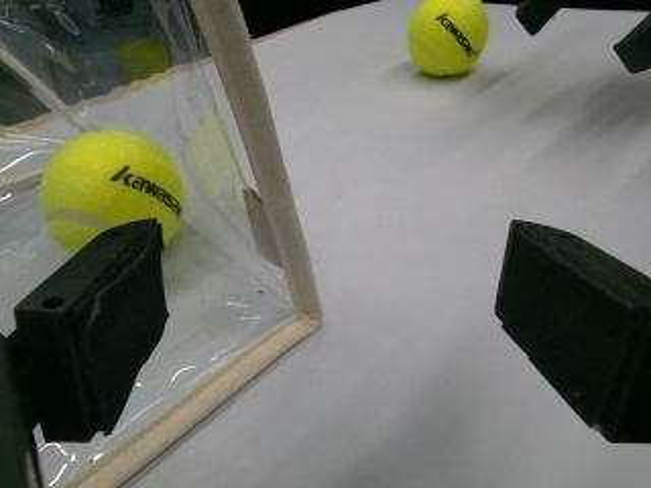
Input: Would you say the loose ball at (448, 33) or the bag at (263, 171) is farther from the camera?
[A] the loose ball
[B] the bag
Output: A
Input: Would you say the point at (534, 188) or the point at (90, 444) is farther from the camera?
[A] the point at (534, 188)
[B] the point at (90, 444)
Output: A
Input: Would you say the point at (645, 51) or the point at (198, 379) is farther from the camera?
[A] the point at (198, 379)
[B] the point at (645, 51)
Output: B
Input: Would you say the point at (627, 295) or the point at (424, 33) is farther from the camera?
[A] the point at (627, 295)
[B] the point at (424, 33)
Output: B
Input: Tell me the distance from the viewpoint to the point at (296, 261).
[A] 37.0 cm
[B] 81.3 cm
[C] 16.8 cm
Output: C
Input: Roughly how far is the point at (424, 33) from the loose ball at (448, 33) in the actual scene?
Output: 2.0 cm
